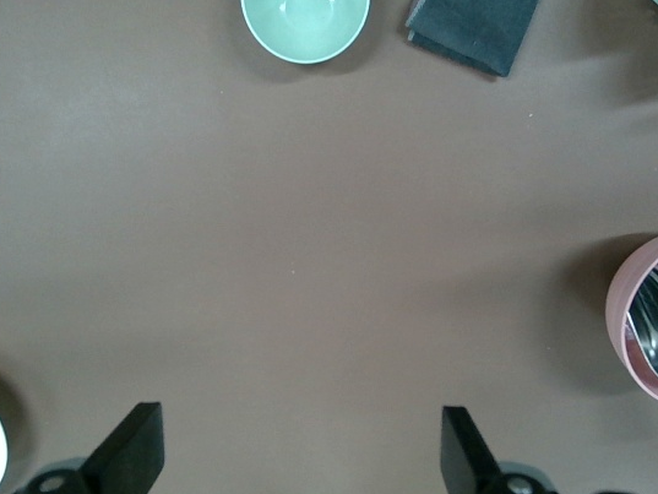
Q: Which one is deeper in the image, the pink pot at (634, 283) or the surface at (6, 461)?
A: The surface at (6, 461).
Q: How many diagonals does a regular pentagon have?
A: Five diagonals
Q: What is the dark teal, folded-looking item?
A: A folded cloth
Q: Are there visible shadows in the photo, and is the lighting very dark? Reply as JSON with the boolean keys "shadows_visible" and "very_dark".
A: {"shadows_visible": true, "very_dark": false}
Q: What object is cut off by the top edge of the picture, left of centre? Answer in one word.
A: Bowl
